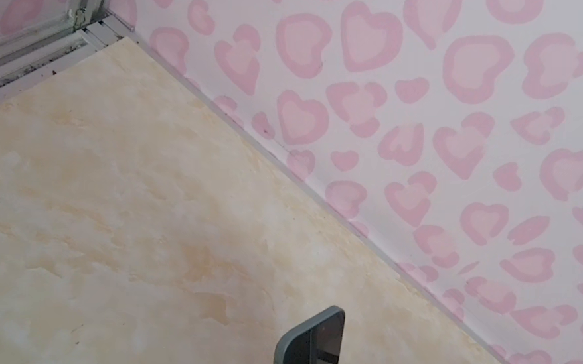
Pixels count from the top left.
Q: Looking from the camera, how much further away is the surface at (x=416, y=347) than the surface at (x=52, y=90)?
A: The gap is 86 millimeters.
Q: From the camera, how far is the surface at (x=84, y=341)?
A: Approximately 346 millimeters.
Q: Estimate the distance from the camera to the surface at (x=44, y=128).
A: Approximately 435 millimeters.
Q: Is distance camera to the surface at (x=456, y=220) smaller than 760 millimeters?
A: yep
